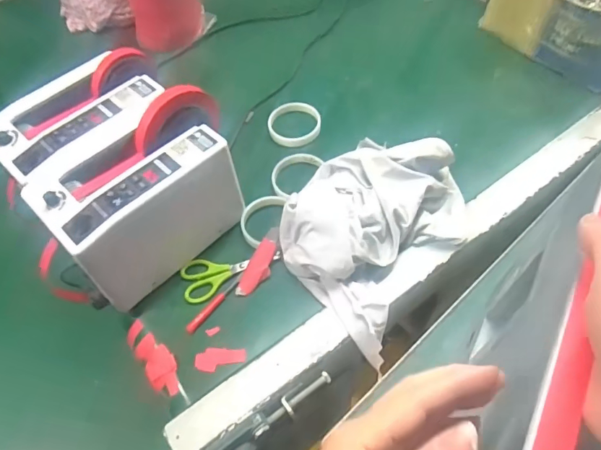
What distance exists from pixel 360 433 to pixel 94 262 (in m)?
0.387

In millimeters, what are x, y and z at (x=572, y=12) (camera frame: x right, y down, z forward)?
(421, -329, 708)

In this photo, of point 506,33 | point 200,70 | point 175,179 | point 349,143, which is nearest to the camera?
point 175,179

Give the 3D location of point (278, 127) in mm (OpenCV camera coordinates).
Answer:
(-35, -156, 730)

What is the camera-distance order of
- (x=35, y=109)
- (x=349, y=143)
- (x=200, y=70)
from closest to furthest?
1. (x=35, y=109)
2. (x=349, y=143)
3. (x=200, y=70)

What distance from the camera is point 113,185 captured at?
0.511m

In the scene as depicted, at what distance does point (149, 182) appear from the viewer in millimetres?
508

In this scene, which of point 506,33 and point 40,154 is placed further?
point 506,33

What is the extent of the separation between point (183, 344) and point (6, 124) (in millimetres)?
360

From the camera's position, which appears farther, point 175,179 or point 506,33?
point 506,33

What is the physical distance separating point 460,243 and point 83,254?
1.457 ft

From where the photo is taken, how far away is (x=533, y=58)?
2.561ft

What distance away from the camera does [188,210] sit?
1.844 feet

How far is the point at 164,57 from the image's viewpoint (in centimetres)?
85.2

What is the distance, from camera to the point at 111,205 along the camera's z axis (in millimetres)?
488

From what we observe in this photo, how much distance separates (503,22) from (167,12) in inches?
23.59

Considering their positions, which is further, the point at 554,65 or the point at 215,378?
the point at 554,65

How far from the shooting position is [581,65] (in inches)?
28.84

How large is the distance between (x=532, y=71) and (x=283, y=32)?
465 millimetres

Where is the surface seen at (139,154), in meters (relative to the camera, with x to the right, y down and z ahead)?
(-0.194, -0.085, 0.551)

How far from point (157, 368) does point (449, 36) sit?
0.739 metres

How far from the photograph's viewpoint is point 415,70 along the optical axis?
799mm

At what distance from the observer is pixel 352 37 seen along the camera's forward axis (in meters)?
0.878
